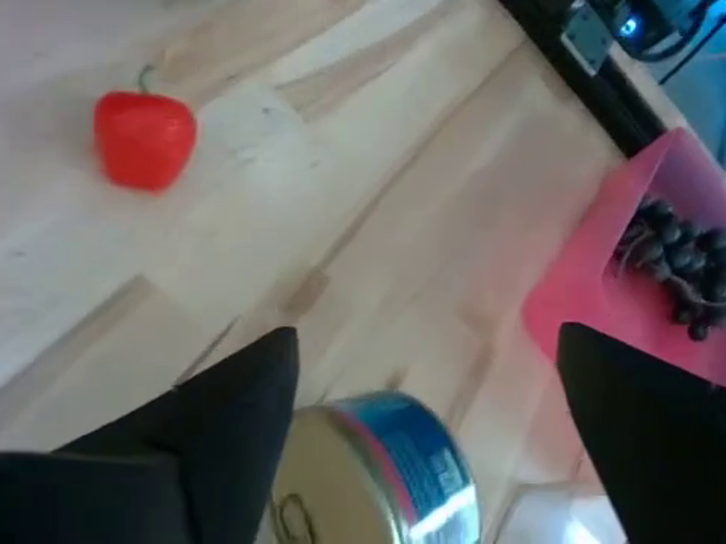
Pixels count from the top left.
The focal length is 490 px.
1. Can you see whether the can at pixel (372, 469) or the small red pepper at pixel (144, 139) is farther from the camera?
the small red pepper
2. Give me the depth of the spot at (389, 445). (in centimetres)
approx. 16.4 centimetres
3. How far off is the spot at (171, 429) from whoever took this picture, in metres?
approx. 0.065 metres
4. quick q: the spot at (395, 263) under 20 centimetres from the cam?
no
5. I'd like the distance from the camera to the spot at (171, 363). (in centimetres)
approx. 21.2 centimetres
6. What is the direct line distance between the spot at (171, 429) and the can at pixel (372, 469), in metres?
approx. 0.104 metres
